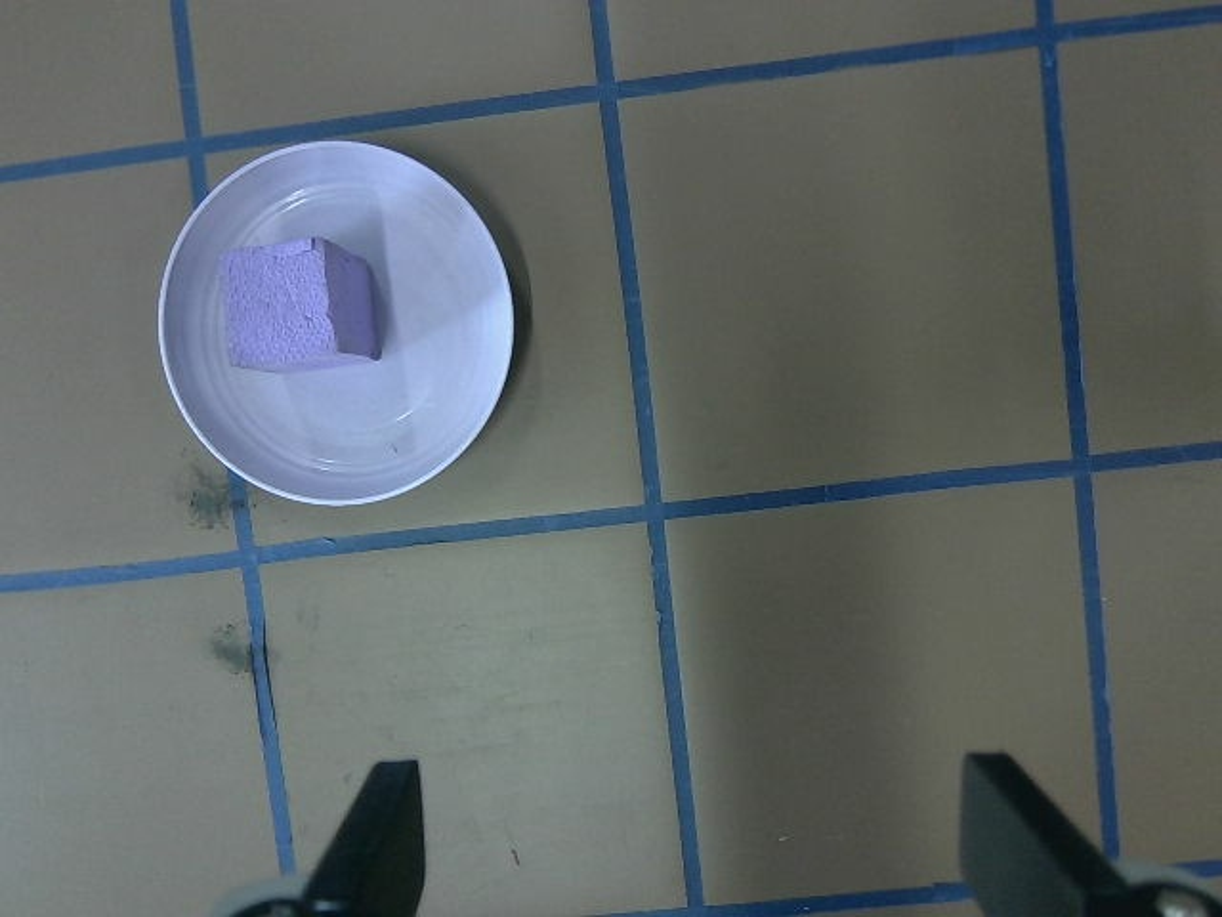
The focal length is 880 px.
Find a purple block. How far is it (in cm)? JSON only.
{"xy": [296, 306], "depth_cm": 44.5}
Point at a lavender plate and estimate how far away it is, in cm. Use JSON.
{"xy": [449, 362], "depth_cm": 50.3}
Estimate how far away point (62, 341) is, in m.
0.520
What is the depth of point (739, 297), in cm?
49.9
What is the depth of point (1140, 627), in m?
0.496
